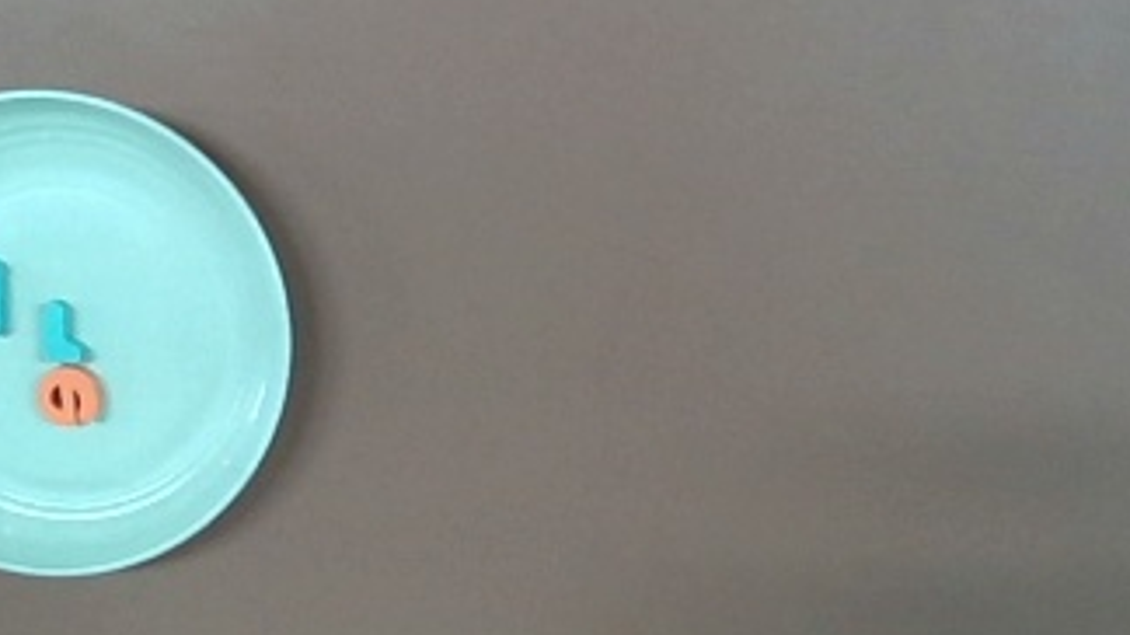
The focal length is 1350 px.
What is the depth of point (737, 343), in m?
0.556
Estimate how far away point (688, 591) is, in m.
0.570
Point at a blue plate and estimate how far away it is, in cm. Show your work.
Location: (12, 204)
Opposite edges: (48, 92), (48, 573)
Size in the image = 573 - 92 = 481 px
Real size: about 19.9 cm
Depth = focal length * real size / size in the image = 1350 * 19.9 / 481 = 55.9 cm
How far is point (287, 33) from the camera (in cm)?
54.9
